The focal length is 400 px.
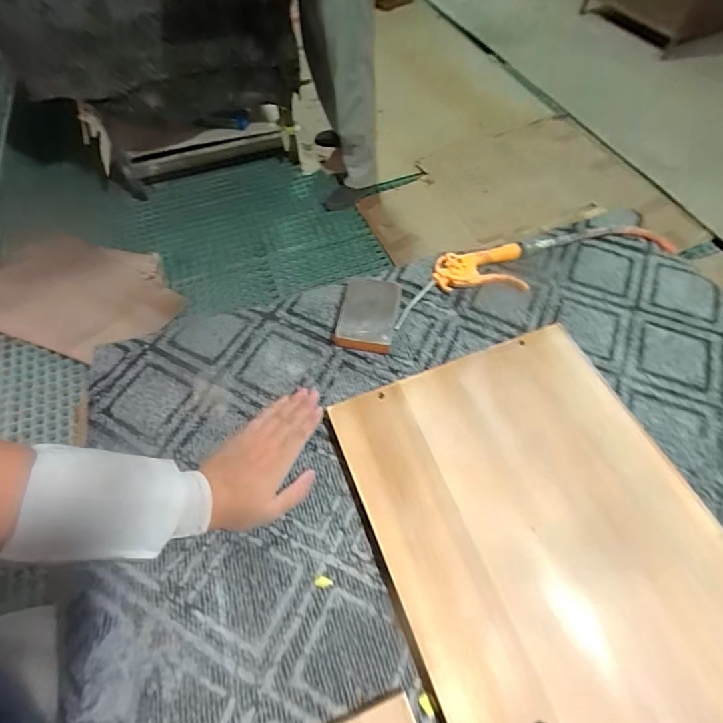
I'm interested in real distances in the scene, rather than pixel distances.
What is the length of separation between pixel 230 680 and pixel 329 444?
8.98 inches

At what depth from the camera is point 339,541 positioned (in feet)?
1.33

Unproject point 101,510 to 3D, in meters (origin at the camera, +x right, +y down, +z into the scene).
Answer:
(-0.214, 0.123, 0.325)

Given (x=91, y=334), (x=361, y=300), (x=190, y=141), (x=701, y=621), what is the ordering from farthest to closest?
(x=190, y=141) → (x=91, y=334) → (x=361, y=300) → (x=701, y=621)

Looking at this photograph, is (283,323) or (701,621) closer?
(701,621)

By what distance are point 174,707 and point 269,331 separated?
395mm

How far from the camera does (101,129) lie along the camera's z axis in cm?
174.0

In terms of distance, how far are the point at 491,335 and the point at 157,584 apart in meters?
0.47

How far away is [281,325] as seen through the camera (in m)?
0.55

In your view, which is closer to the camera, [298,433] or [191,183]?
[298,433]

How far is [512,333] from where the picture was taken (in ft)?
1.70

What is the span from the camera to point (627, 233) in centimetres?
60.9

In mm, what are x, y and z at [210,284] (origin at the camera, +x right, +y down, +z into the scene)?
(-650, -331, 1701)

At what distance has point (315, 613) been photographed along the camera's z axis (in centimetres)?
37.5

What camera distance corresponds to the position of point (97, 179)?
2182mm

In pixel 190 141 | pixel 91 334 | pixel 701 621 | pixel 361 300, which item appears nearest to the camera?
pixel 701 621

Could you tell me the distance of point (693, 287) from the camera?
558 mm

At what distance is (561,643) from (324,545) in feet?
0.77

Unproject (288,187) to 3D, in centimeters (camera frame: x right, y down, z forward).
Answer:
(-37.6, -89.8, 203.5)

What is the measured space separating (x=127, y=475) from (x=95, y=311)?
168.3cm

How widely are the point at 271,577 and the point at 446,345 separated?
335 mm

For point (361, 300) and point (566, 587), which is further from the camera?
point (361, 300)

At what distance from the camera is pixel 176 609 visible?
374 mm
